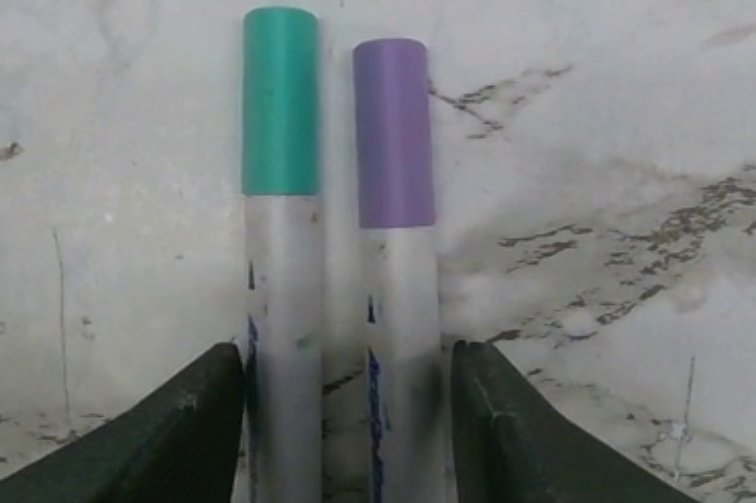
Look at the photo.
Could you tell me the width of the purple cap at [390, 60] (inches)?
Around 0.5 inches across.
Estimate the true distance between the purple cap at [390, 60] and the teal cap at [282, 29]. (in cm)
Just about 1.9 centimetres.
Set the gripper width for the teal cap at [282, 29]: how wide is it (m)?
Around 0.012 metres across.
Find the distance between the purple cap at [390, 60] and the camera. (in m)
That's 0.145 metres.
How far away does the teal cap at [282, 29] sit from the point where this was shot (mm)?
Roughly 145 millimetres from the viewpoint.
